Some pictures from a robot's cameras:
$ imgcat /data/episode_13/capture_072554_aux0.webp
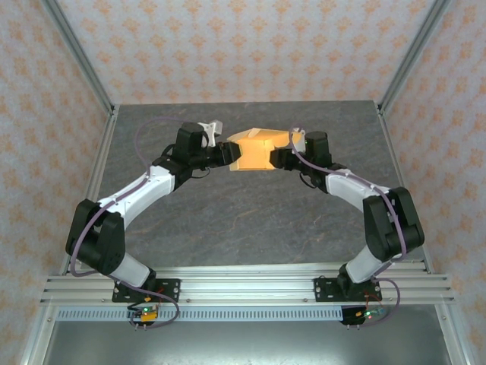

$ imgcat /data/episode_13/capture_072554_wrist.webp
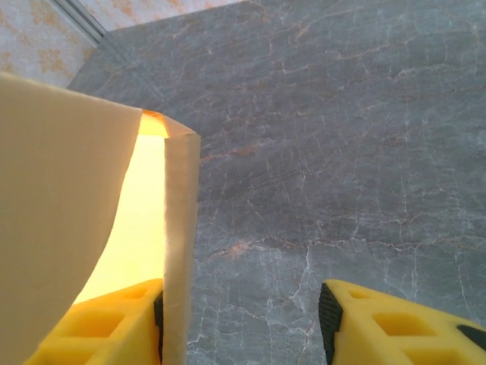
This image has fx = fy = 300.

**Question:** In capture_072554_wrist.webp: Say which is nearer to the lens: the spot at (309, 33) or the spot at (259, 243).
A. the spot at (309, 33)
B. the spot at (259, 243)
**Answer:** B

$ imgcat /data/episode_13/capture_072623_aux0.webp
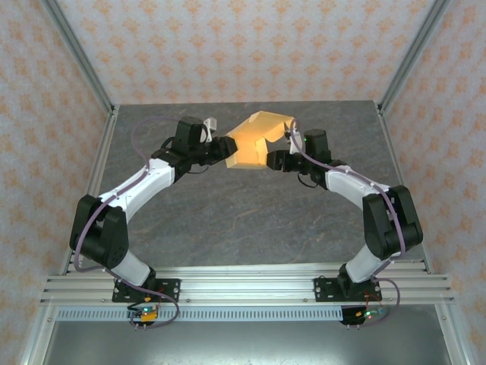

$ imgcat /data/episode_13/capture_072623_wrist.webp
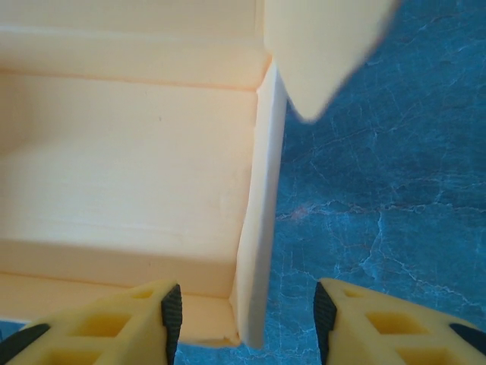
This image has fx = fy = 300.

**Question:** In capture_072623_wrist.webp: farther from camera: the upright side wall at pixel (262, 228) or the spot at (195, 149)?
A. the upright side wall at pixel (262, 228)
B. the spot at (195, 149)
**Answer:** B

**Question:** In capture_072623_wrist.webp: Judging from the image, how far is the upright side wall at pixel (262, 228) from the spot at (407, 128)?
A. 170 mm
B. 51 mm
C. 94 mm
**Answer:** A

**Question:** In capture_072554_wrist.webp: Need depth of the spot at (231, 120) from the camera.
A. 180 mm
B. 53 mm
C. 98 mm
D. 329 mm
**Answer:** D

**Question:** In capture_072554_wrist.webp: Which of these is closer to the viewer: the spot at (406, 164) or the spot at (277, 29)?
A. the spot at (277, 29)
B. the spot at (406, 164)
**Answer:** B

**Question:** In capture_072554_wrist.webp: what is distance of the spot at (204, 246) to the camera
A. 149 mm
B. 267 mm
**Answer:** B

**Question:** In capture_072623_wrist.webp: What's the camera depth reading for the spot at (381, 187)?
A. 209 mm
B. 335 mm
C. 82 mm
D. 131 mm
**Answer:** A

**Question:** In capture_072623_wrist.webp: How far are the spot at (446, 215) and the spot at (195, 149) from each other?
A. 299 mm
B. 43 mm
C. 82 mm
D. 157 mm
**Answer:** D

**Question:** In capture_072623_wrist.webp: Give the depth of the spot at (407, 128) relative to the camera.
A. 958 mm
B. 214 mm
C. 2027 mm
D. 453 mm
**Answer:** B

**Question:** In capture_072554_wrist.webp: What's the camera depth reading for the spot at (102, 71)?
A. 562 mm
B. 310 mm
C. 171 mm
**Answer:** A

